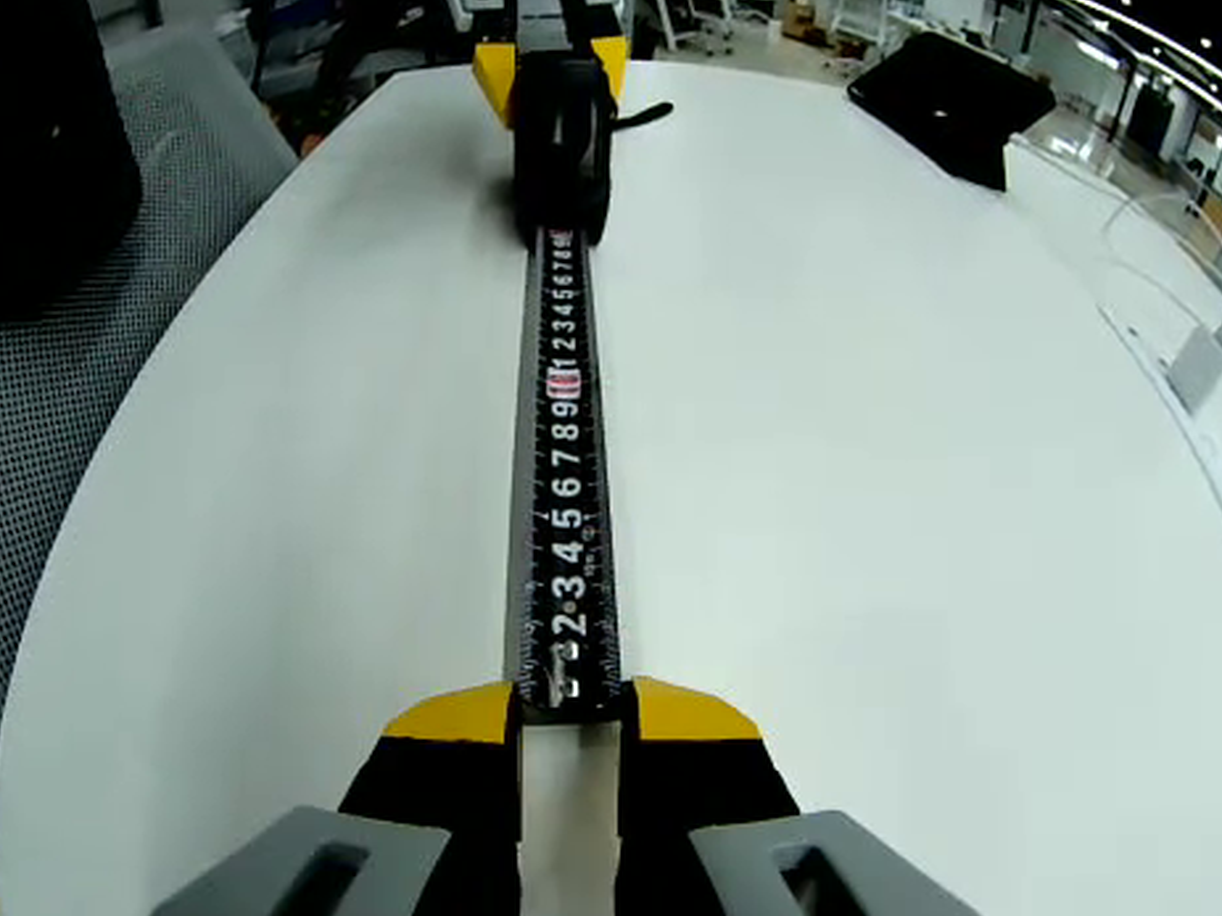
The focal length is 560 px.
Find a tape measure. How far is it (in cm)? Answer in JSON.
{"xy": [563, 605], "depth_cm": 13.0}
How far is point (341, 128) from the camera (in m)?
0.41
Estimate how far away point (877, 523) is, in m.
0.16
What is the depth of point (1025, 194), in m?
0.40
